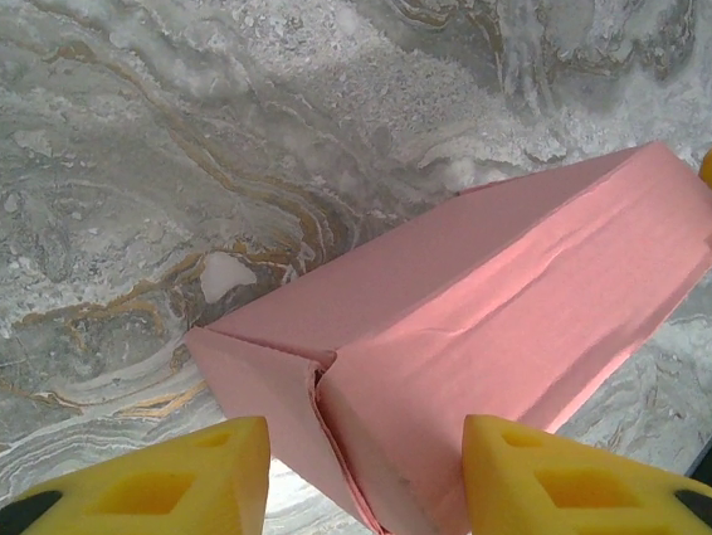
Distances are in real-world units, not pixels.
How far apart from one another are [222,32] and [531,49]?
0.188m

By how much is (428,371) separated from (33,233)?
0.135m

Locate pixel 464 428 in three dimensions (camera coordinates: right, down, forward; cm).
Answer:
(2.0, 2.9, 9.0)

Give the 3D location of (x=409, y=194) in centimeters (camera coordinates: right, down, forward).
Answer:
(2.6, -3.5, 23.9)

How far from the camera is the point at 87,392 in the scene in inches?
6.51

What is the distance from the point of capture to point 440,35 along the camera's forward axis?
0.822 ft

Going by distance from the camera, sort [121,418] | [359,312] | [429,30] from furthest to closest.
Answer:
1. [429,30]
2. [121,418]
3. [359,312]

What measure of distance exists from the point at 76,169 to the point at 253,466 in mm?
129

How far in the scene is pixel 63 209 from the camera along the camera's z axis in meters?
0.162

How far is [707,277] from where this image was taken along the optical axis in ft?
1.330

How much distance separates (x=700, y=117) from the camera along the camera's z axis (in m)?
0.402

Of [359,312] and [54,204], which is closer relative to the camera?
[359,312]

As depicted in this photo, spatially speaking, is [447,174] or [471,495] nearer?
[471,495]

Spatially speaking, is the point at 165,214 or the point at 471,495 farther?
the point at 165,214

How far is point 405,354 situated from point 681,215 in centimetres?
11.1

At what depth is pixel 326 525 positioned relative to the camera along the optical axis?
21.4 centimetres

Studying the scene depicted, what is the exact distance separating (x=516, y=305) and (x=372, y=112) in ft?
0.458

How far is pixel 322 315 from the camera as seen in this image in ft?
0.431

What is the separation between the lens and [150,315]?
176 mm

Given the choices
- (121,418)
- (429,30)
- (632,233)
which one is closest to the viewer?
(632,233)

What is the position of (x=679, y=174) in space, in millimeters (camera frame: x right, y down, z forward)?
(108, -31, 163)

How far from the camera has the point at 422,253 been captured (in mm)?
156

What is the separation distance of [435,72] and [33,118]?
17.9 centimetres
